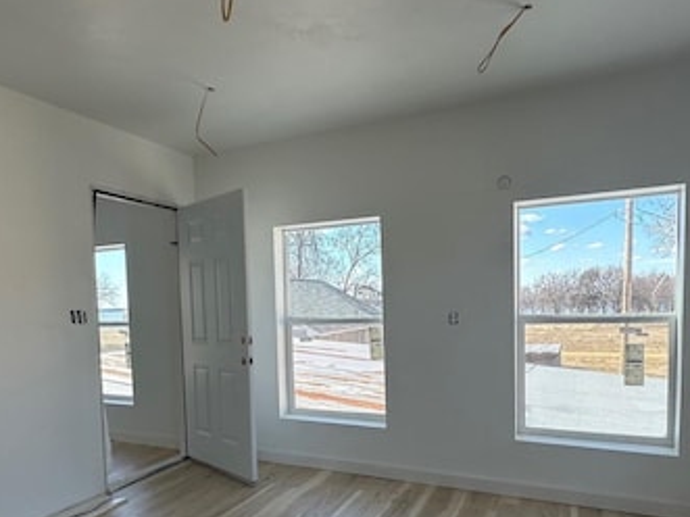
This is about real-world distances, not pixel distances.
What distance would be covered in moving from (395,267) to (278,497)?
183 centimetres

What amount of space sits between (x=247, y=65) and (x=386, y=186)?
138cm

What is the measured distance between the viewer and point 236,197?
3.76 metres

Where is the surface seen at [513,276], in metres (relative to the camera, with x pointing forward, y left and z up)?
(3.53, -1.08, -0.16)

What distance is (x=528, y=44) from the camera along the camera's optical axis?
295 cm

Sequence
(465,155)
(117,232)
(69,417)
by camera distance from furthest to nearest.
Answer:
(117,232) → (465,155) → (69,417)

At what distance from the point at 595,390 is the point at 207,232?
295 centimetres

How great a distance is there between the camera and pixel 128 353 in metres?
4.69

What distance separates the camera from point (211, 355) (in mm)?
3944

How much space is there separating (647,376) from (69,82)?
3829 mm

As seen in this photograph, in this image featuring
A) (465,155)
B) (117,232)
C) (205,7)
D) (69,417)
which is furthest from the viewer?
(117,232)

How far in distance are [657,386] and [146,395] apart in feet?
13.1

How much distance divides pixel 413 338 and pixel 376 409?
682 mm

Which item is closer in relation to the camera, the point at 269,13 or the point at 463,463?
the point at 269,13

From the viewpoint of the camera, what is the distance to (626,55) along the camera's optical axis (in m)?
3.16

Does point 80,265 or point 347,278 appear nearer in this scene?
point 80,265

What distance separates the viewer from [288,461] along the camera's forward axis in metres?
4.05

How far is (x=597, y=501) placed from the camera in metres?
3.19

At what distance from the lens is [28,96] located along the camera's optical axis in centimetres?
309

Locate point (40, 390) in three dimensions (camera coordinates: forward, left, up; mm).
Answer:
(2888, 1889, -821)

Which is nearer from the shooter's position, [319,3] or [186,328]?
[319,3]

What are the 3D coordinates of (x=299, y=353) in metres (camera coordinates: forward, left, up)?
(4.25, 0.41, -0.83)

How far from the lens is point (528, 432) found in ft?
11.4
